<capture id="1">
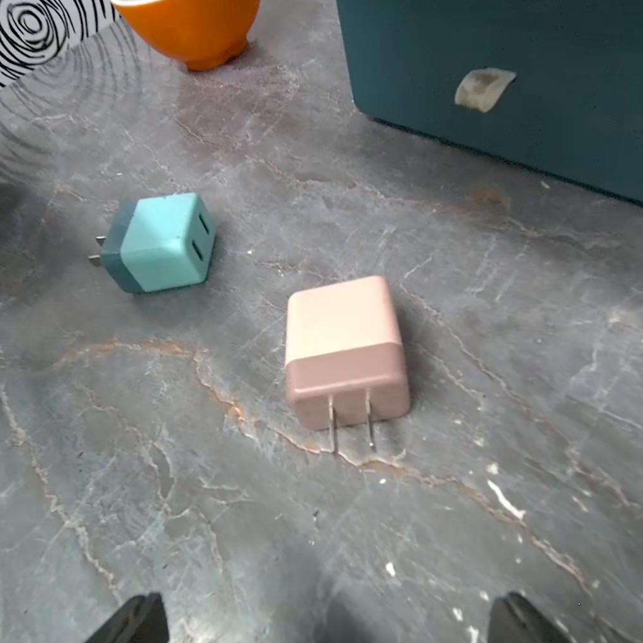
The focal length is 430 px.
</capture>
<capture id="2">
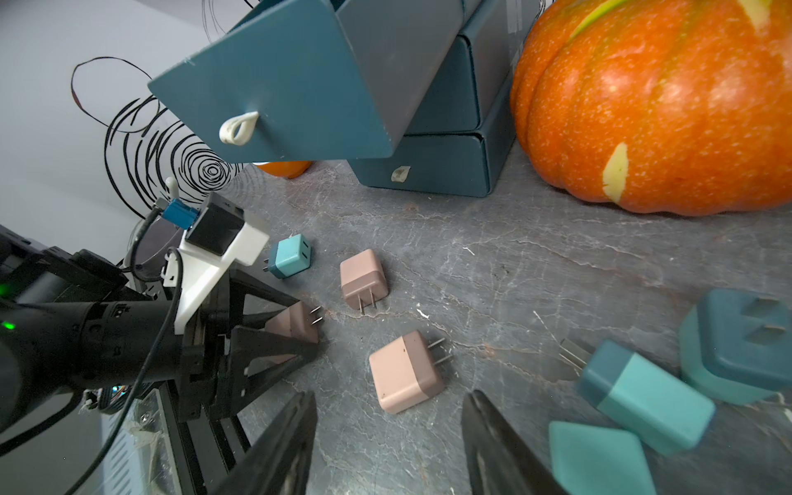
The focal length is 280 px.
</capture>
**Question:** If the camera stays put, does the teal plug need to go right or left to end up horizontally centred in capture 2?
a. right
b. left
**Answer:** b

